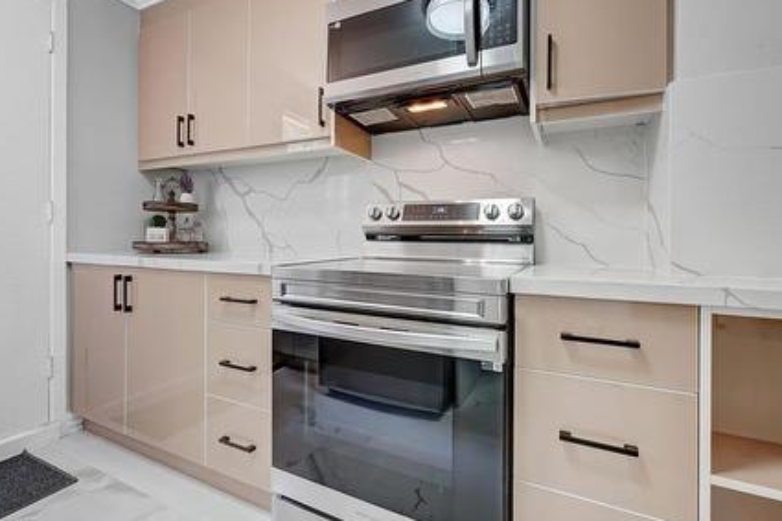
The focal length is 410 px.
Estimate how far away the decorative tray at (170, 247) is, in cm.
211.3
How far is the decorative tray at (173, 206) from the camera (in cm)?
218.8
